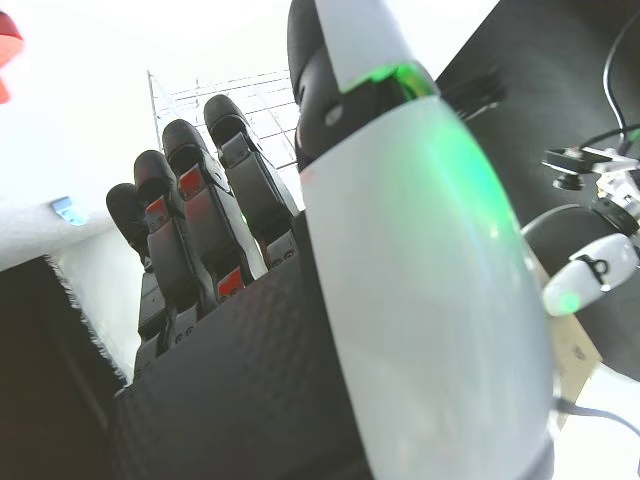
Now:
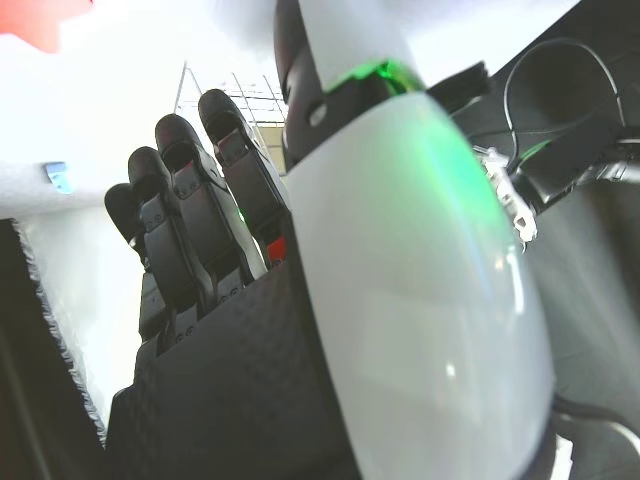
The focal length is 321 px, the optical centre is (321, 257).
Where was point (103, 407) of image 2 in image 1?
hidden
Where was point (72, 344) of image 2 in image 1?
[121, 361]
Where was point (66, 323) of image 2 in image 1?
[112, 343]
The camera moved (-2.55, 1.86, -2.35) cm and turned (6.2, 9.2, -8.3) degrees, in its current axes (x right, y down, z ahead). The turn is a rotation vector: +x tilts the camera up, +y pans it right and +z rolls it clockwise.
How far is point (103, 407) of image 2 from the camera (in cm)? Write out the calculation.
Match in image 1: hidden, so can't triangulate
Depth by eye ≈ 27.2 cm
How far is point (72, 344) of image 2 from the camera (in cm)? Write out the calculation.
Match in image 1: (121, 361)
Lens distortion: too large to triangulate
Depth by eye ≈ 26.8 cm
